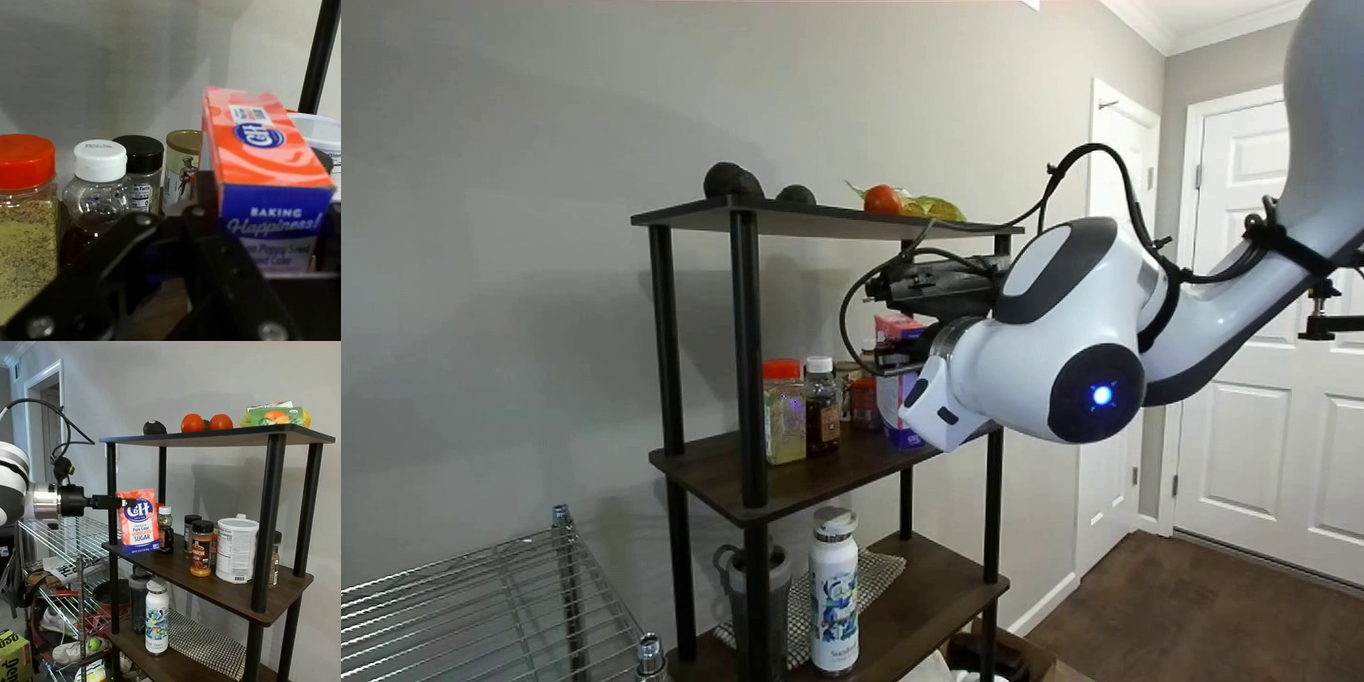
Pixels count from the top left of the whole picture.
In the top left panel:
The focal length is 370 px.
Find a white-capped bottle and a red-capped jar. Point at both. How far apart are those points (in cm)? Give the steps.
White-capped bottle: pixel (101, 189), depth ≈ 27.3 cm
Red-capped jar: pixel (13, 230), depth ≈ 25.8 cm
Gap across the image ≈ 6.4 cm
Depth gap = 27.3 - 25.8 = 1.5 cm
Distance = √(gap across the image² + depth gap²) = √(6.4² + 1.5²) = 6.6 cm
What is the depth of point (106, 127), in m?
0.597
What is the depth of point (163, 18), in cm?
56.2
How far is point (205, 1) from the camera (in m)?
0.577
